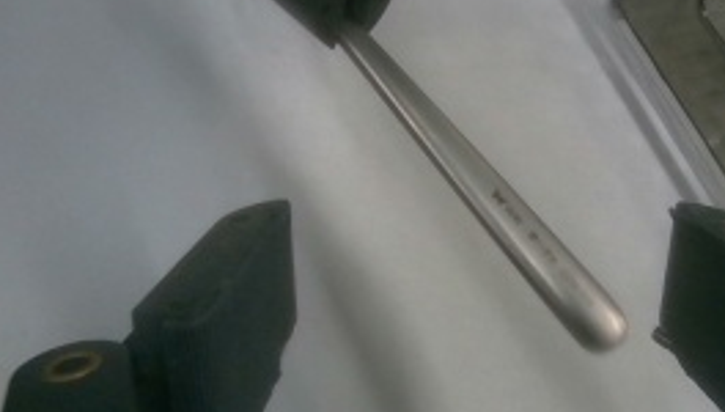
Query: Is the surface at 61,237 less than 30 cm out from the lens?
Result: Yes
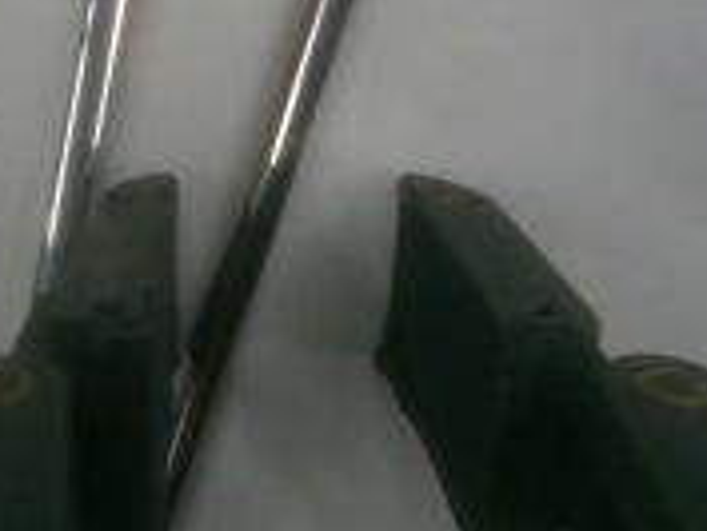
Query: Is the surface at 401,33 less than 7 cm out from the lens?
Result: No
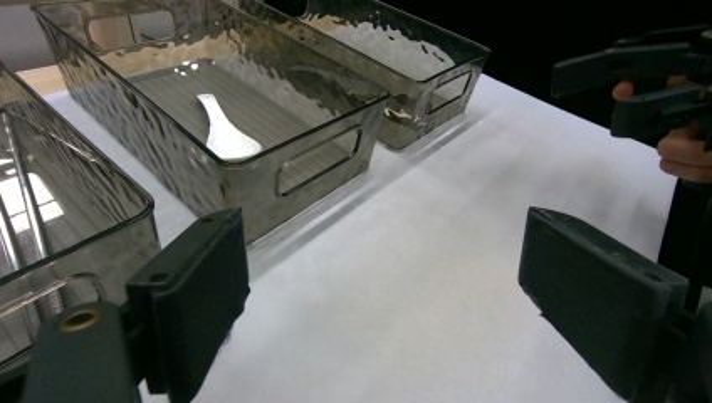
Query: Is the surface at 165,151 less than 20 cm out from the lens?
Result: No
